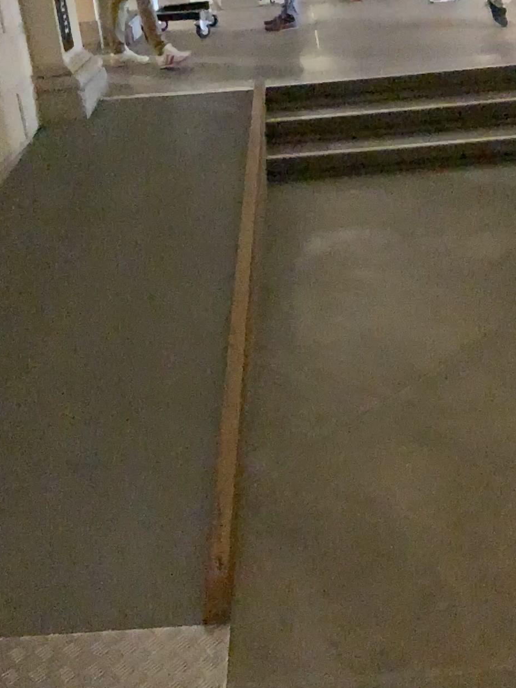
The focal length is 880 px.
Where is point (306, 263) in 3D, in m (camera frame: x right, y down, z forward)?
(0.22, -0.36, 3.99)

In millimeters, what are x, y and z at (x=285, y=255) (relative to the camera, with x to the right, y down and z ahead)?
(128, -412, 4113)

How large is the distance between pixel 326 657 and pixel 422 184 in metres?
3.50

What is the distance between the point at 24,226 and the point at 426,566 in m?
2.67

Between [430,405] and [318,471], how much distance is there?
49cm

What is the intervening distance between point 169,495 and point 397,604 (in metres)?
0.70

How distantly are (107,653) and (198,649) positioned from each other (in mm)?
203

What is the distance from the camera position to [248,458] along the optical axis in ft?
8.63

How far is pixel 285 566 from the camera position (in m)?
2.19

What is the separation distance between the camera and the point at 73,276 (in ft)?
11.8

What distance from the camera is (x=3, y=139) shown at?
4.55 metres

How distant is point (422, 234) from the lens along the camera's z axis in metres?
4.20

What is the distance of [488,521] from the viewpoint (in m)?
2.26

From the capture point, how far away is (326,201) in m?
4.80

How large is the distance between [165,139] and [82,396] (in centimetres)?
247

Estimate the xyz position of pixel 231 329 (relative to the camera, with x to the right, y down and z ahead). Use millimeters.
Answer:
(-93, -49, 3108)

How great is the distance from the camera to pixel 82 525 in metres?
2.34

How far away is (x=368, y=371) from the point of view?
9.96 feet
